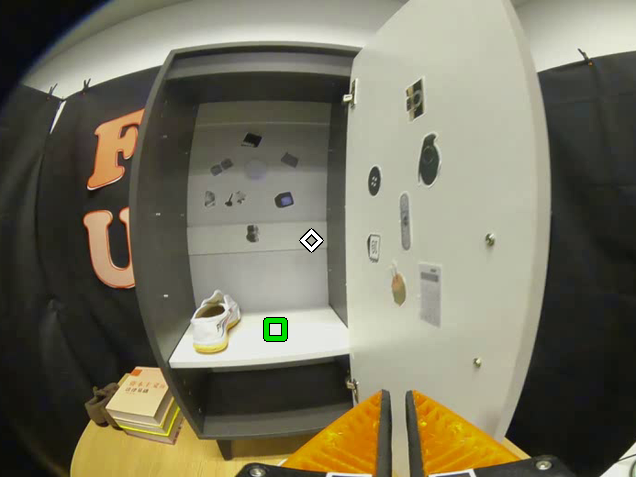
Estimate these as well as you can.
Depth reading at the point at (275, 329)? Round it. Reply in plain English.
In this image, the depth of the point at (275, 329) is roughly 58 cm.

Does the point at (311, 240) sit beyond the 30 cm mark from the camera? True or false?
True.

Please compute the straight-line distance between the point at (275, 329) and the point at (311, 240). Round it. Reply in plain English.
As the crow flies, the point at (275, 329) to the point at (311, 240) is 27 cm.

